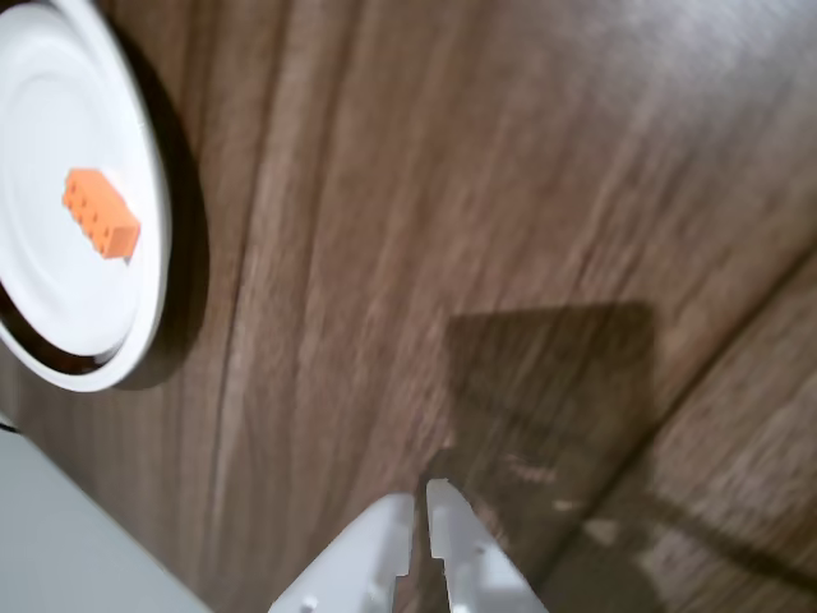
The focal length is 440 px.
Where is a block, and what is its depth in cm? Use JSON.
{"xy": [97, 207], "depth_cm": 17.9}
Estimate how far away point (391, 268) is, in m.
0.14
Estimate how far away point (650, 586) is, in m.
0.12
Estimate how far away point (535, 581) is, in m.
0.14
